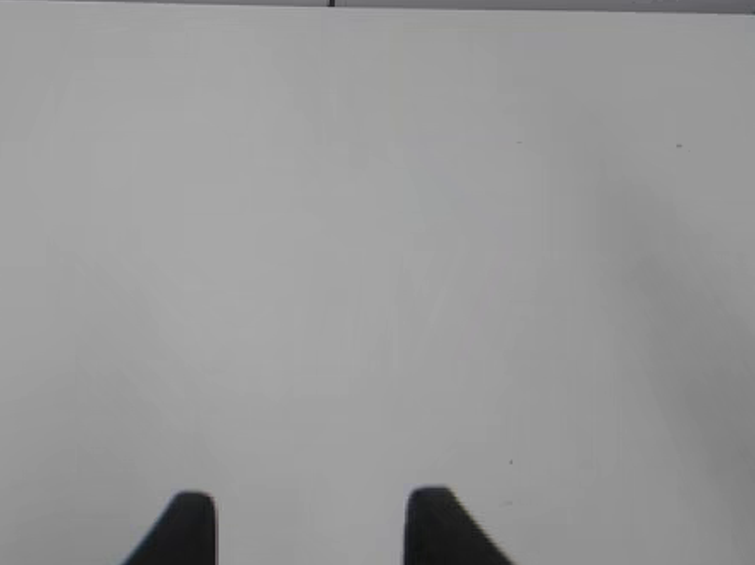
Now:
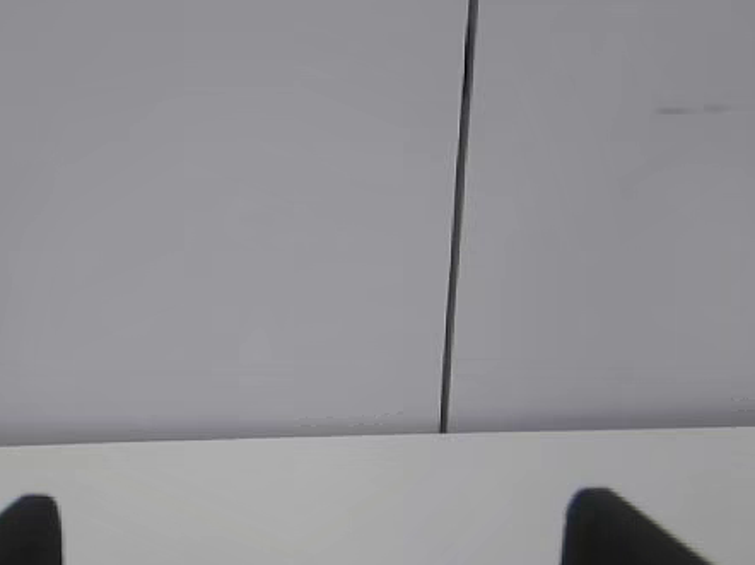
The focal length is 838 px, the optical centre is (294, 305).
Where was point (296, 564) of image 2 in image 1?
[201, 90]
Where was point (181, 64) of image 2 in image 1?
out of view
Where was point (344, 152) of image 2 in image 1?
out of view
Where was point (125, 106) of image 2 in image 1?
out of view
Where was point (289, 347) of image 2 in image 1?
out of view
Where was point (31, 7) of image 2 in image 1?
out of view
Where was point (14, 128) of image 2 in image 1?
out of view
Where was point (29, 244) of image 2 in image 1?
out of view
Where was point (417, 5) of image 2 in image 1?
out of view
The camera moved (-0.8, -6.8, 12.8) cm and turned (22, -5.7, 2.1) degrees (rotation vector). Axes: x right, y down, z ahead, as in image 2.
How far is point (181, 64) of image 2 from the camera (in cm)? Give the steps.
Same point in image 1: out of view, so can't triangulate
Depth ≈ 53.9 cm
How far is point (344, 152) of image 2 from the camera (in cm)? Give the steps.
Same point in image 1: out of view, so can't triangulate
Depth ≈ 55.8 cm
